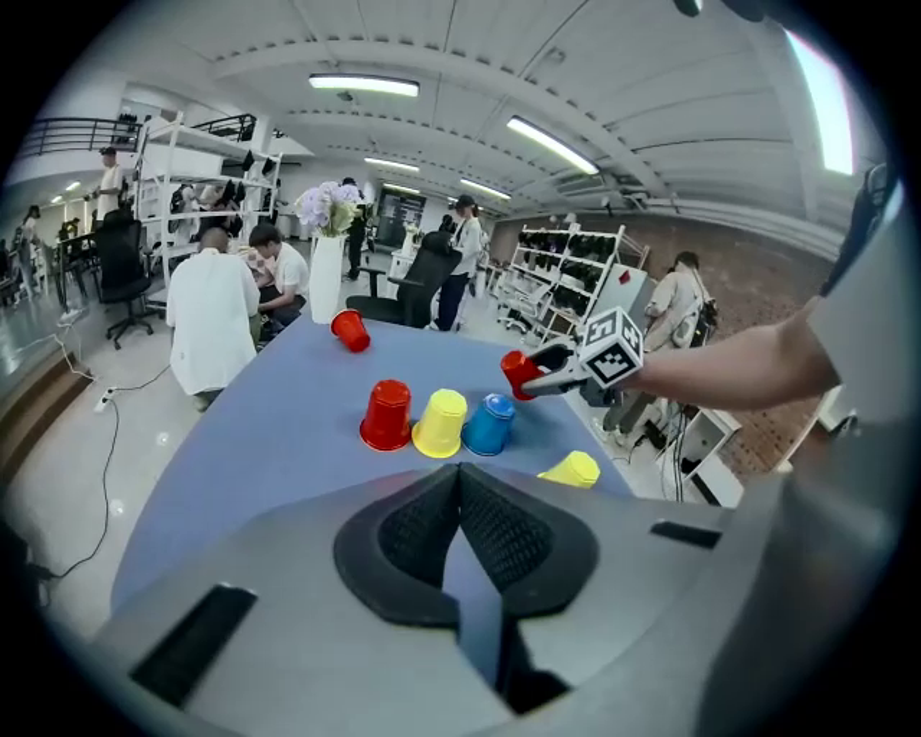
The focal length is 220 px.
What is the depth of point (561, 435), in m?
0.401
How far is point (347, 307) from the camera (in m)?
1.413
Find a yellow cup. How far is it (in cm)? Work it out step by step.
Location: (436, 433)
Edges: (420, 419), (461, 427)
Apparent size = √((461 − 420)² + (427 − 419)²) = 42 px
Physical size ≈ 5.6 cm
Depth = focal length × physical size / apparent size = 220 × 5.6 / 42 = 29.3 cm
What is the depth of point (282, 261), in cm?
129.0
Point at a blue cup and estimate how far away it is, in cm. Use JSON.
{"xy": [484, 436], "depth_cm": 30.5}
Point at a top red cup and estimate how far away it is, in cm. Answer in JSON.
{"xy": [520, 369], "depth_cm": 37.0}
